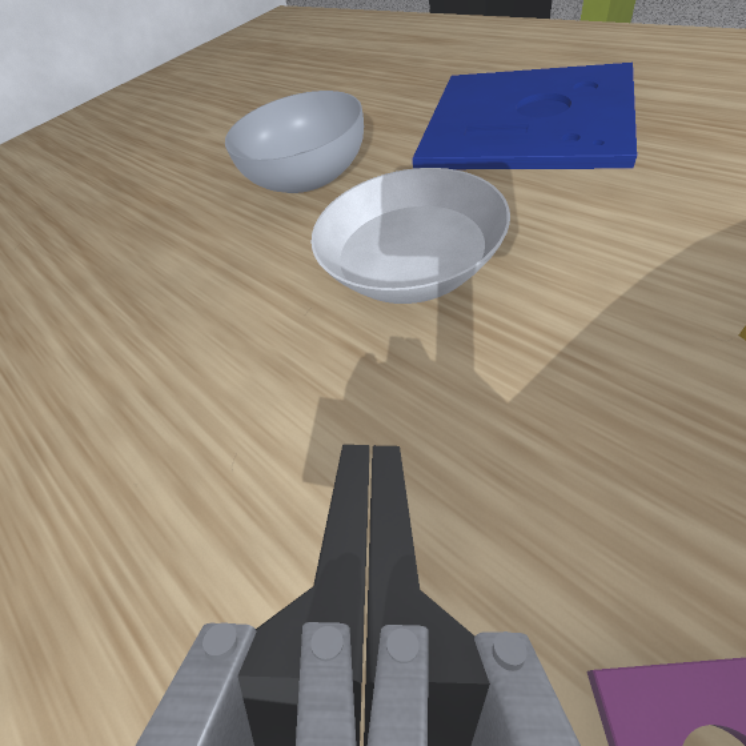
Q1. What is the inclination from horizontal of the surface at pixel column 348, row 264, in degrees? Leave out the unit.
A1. 1

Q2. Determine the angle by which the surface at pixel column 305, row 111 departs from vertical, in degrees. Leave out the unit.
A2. 13

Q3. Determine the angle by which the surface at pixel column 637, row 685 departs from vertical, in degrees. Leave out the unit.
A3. 90

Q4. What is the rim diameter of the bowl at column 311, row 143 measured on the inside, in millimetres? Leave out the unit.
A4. 97

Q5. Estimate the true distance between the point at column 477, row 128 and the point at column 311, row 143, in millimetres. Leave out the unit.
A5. 130

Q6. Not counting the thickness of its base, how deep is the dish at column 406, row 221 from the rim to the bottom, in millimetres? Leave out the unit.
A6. 18

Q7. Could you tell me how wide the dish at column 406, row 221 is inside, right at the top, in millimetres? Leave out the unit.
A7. 106

